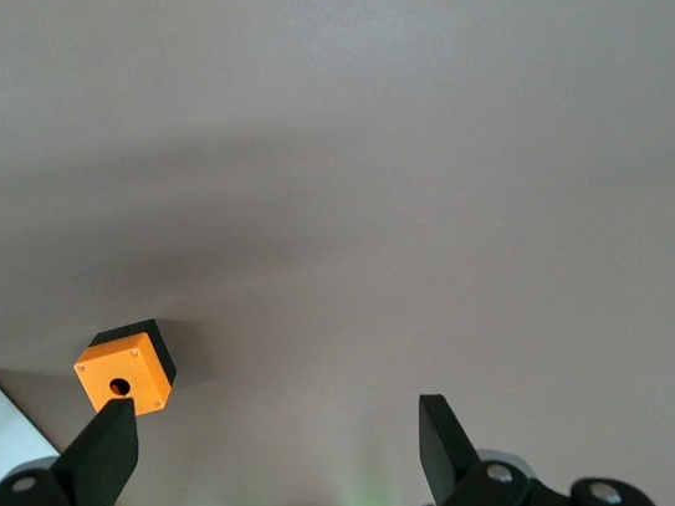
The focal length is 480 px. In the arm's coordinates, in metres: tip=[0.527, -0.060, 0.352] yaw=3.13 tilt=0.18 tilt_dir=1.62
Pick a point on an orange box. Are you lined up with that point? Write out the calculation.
Orange box: pixel (126, 363)
Where the gripper would land: (292, 187)
Gap right in the image: about -0.173 m
Gap up in the image: about -0.169 m
Image right, in the arm's axes = (cos(yaw), sin(yaw)) = (cos(3.13), sin(3.13)) = (-1.000, 0.012)
Image up, in the arm's axes = (-sin(yaw), cos(yaw)) = (-0.012, -1.000)
Move = gap right * image right + gap up * image up = -0.173 * (-1.000, 0.012) + (-0.169) * (-0.012, -1.000) = (0.175, 0.167) m
New position = tip + move = (0.527, -0.060) + (0.175, 0.167) = (0.702, 0.107) m
Length of the move = sqrt(0.175^2 + 0.167^2) = 0.242 m
Lined up (within 0.02 m)? 0.242 >= 0.02, so no
